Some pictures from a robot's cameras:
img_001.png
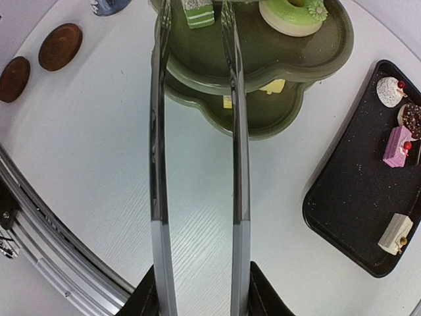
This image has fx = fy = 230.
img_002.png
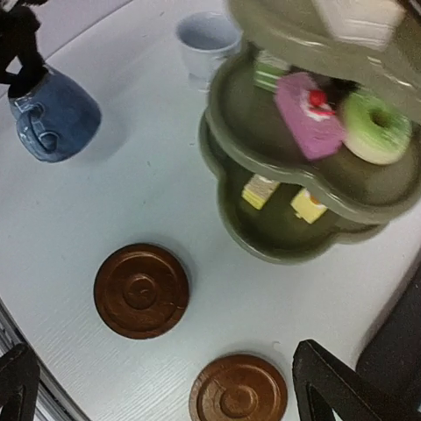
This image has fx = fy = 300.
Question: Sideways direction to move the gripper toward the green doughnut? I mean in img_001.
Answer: right

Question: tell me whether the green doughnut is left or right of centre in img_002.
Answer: right

